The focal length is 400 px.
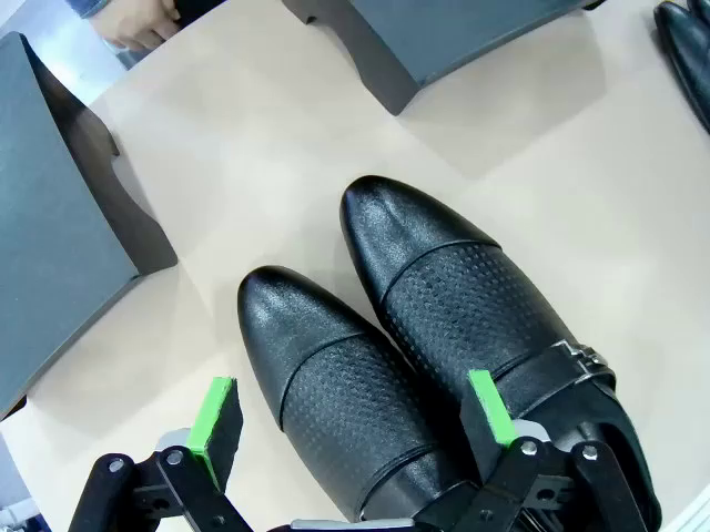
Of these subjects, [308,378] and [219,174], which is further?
[219,174]

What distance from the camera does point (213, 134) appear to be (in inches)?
11.11

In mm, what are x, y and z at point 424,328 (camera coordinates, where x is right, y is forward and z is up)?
(34, 195, -28)

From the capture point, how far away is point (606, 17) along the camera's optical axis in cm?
26.3

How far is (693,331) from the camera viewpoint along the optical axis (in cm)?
22.5

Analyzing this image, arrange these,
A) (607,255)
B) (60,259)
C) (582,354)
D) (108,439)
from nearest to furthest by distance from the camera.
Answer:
(582,354) → (60,259) → (607,255) → (108,439)

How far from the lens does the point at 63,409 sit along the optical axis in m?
0.268

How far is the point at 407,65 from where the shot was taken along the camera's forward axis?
0.676ft

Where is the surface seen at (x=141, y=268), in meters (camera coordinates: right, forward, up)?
(-0.126, 0.215, 0.002)

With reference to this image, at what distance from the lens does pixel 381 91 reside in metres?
0.257

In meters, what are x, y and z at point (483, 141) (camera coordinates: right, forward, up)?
(0.089, 0.260, 0.091)

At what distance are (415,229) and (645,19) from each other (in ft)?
1.115

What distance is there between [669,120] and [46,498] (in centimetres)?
66.6

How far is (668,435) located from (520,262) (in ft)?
0.602

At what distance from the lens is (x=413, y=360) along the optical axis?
7.88 inches

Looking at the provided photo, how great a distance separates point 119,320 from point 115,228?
0.310ft

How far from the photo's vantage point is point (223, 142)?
0.280 metres

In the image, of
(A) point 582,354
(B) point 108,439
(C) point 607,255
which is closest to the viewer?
(A) point 582,354

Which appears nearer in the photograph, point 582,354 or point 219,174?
point 582,354

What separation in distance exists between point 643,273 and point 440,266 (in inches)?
6.55

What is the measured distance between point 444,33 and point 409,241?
12.6 cm

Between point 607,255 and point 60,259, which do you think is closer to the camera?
point 60,259

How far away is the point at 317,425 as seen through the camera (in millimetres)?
197
